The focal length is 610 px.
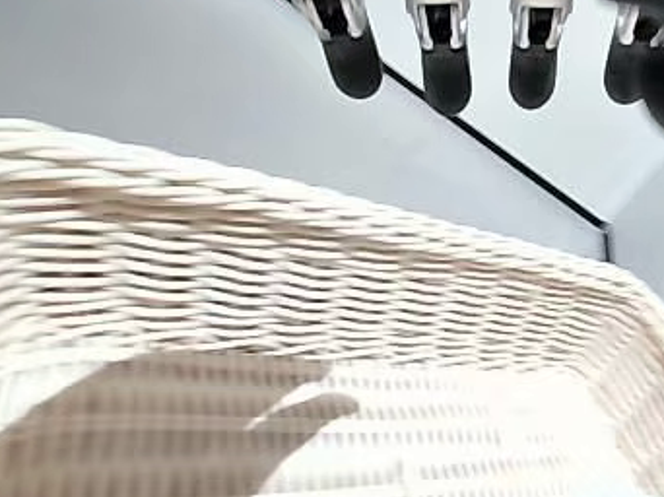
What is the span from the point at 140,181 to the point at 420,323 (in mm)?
142

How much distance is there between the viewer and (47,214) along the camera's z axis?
0.22 meters

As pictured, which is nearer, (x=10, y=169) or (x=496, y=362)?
(x=10, y=169)

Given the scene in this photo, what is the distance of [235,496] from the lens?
0.23 metres

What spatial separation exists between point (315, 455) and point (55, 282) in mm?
115

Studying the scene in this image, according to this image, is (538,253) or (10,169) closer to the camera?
(10,169)

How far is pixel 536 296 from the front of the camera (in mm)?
306

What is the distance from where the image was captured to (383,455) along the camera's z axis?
0.27 metres

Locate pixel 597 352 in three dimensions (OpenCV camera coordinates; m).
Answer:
(0.158, 0.063, 0.340)

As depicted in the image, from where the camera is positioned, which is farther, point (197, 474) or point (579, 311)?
point (579, 311)

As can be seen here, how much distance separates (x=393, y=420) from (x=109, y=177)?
6.12 inches

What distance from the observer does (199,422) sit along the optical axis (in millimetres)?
247

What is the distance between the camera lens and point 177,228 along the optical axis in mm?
232

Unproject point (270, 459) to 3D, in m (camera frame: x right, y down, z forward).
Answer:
(-0.023, 0.083, 0.247)

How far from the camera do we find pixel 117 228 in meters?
0.23

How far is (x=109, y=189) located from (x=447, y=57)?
0.12 metres

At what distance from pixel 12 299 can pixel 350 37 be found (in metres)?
0.15

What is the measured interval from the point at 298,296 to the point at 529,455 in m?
0.14

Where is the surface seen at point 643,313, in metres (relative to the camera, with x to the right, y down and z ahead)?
(0.181, 0.038, 0.327)

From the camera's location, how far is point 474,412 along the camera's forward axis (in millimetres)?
298

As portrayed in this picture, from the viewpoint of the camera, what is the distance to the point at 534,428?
307 mm
